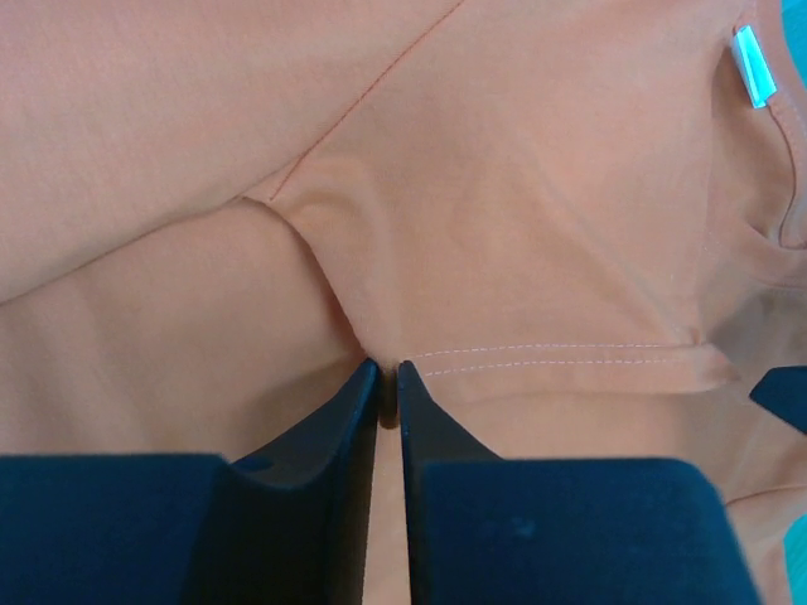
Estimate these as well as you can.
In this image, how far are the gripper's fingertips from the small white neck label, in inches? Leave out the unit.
7.0
